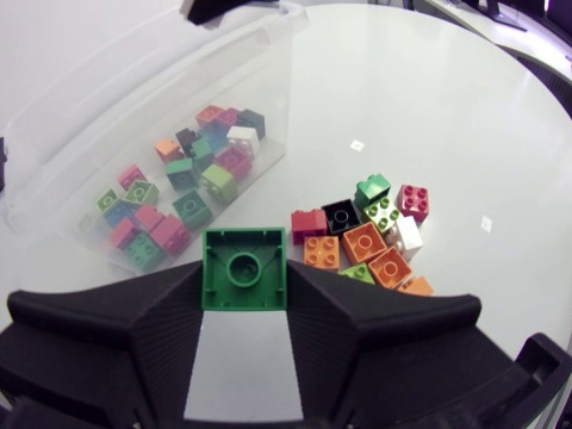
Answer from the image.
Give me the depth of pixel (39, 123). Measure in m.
0.180
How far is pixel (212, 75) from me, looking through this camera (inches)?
5.8
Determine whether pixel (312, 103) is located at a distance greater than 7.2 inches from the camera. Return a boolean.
True
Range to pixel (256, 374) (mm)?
206
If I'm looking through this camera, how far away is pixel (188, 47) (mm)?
280
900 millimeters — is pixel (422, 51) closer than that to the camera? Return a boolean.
True
